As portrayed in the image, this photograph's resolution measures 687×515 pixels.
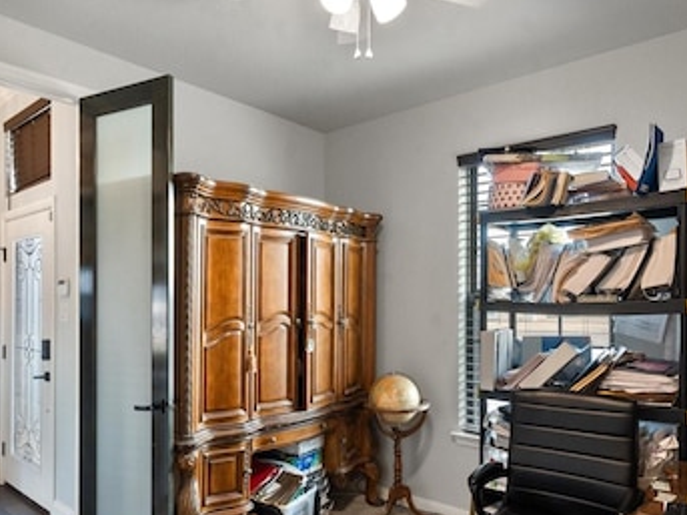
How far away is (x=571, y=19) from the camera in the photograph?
2.67m

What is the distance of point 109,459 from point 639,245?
8.92 feet

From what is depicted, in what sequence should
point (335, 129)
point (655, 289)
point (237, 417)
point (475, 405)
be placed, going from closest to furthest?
point (655, 289) → point (237, 417) → point (475, 405) → point (335, 129)

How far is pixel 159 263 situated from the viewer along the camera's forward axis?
2.50 meters

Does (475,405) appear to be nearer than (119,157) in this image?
No

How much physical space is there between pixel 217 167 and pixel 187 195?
87 cm

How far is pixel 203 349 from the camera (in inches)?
108

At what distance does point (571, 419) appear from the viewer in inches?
93.6

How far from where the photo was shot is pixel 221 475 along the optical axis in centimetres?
273

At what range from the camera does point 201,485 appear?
262cm

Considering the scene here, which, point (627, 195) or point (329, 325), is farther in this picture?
point (329, 325)

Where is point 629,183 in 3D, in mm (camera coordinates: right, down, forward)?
(1223, -309, 2449)

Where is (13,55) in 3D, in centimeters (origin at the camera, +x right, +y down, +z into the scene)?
(-156, -94, 254)

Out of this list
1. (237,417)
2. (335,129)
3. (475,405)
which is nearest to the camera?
(237,417)

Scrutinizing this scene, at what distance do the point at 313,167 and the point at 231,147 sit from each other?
811 millimetres

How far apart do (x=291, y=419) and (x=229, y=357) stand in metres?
0.59

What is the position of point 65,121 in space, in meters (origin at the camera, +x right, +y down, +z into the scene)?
(-1.71, -0.82, 3.28)

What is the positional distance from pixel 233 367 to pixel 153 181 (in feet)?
3.43

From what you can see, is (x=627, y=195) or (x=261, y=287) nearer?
(x=627, y=195)

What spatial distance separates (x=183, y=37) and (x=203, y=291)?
1277 mm

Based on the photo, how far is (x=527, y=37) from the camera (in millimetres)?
2844

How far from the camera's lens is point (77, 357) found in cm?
295

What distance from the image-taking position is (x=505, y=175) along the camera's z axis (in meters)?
2.80
